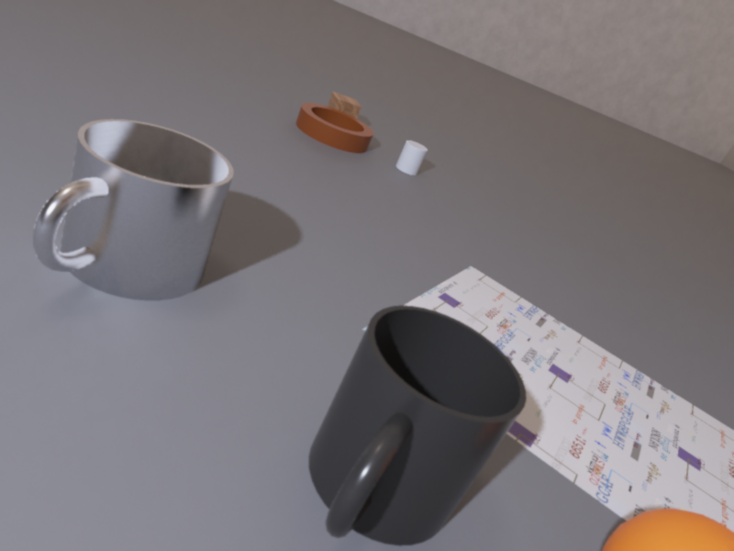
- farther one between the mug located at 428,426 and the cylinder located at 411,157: The cylinder
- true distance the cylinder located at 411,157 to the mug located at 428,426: 572 mm
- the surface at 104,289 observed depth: 324 mm
